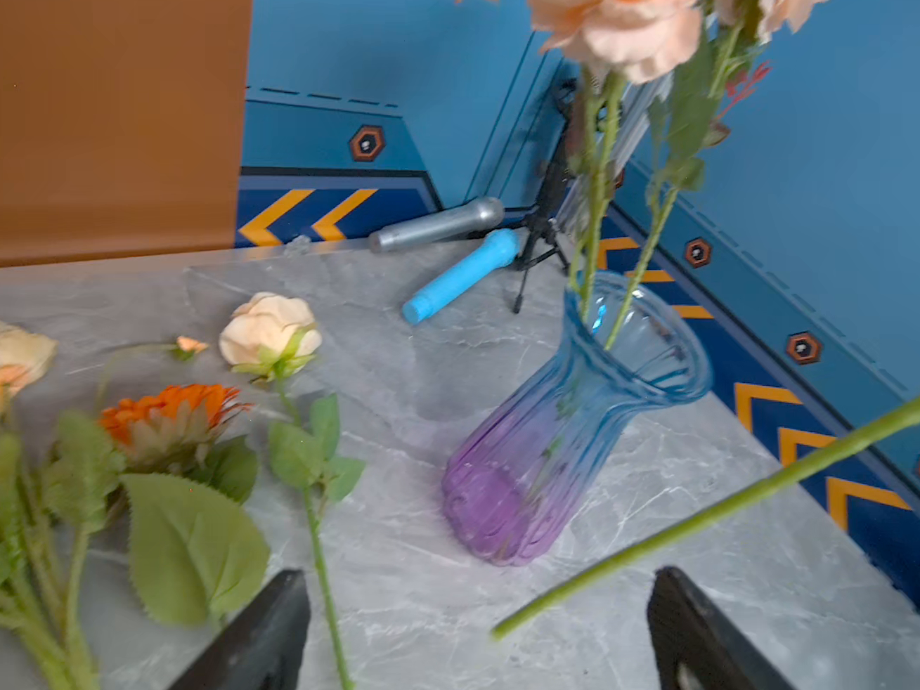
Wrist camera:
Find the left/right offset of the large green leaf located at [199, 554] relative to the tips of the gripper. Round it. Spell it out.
Six inches to the left.
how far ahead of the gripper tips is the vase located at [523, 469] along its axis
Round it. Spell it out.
Eight inches.
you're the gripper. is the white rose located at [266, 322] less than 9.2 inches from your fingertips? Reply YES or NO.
NO.
